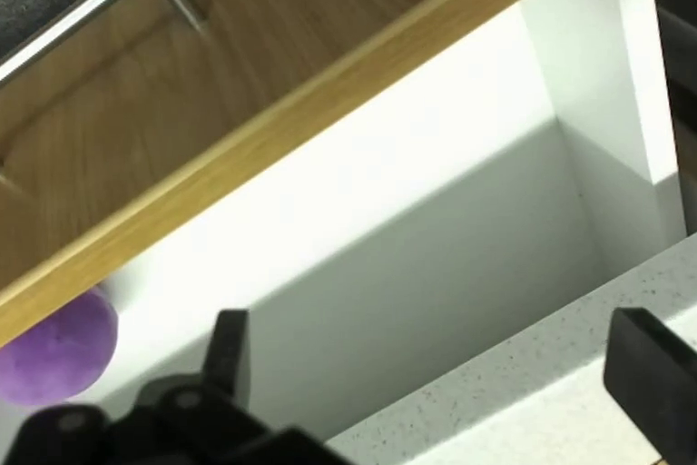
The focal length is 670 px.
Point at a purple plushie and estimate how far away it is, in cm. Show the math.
Pixel: (54, 350)
Opposite edges: (0, 397), (116, 319)
Apparent size = √((116 − 0)² + (397 − 319)²) = 140 px
Real size ≈ 6.9 cm
Distance from the camera = focal length × real size / apparent size = 670 × 6.9 / 140 = 33.0 cm
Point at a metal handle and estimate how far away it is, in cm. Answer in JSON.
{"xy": [49, 44], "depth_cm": 24.0}
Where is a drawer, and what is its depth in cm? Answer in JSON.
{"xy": [259, 132], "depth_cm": 20.0}
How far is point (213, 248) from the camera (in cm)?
39.6
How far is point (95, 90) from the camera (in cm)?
26.2
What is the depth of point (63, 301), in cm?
22.3
